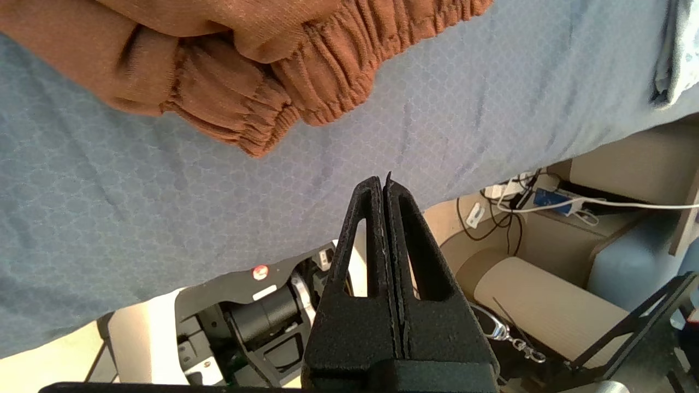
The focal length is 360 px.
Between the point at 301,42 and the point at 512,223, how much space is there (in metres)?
1.423

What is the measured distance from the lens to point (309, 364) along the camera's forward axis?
69 millimetres

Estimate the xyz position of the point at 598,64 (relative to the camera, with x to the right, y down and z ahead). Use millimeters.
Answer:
(226, -125, 320)

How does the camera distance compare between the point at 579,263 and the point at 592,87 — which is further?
the point at 579,263

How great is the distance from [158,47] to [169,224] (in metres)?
0.087

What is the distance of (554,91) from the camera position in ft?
0.974

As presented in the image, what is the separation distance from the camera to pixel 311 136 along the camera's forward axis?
0.184m

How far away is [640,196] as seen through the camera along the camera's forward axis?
110.4cm

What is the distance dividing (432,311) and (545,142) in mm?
319

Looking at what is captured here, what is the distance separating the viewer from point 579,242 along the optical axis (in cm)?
121.5

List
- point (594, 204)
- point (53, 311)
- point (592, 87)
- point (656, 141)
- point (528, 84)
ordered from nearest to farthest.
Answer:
1. point (53, 311)
2. point (528, 84)
3. point (592, 87)
4. point (656, 141)
5. point (594, 204)

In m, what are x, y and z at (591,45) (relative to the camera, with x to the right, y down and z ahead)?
(0.205, -0.132, 0.299)

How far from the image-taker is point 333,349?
72mm

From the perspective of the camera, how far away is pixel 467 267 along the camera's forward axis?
1272 mm

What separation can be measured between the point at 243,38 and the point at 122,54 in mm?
37

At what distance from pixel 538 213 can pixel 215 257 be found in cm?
137.9

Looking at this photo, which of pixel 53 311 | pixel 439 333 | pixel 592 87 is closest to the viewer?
pixel 439 333

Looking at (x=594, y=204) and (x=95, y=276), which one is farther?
(x=594, y=204)

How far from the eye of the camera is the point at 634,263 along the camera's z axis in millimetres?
1085

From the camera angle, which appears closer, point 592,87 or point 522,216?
point 592,87

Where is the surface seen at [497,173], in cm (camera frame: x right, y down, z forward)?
(13.8, -2.6, 33.1)

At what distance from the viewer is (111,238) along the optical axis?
15.3 cm

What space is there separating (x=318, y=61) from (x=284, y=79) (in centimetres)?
1.3
